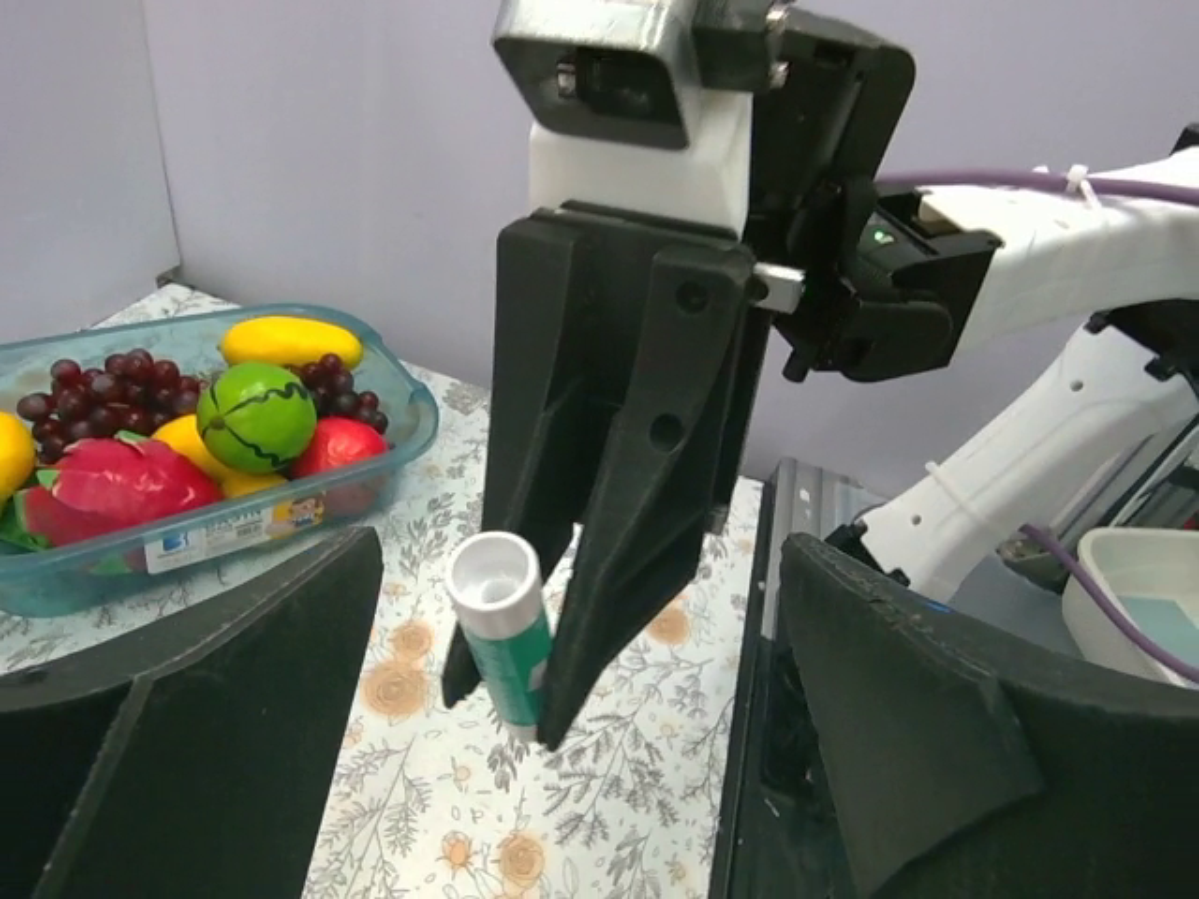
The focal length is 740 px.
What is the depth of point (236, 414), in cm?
50.6
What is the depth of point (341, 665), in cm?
12.6
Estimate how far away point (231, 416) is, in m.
0.506
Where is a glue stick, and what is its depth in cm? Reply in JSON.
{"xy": [493, 579], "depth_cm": 15.5}
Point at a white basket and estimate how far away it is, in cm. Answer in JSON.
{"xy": [1138, 562], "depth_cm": 71.8}
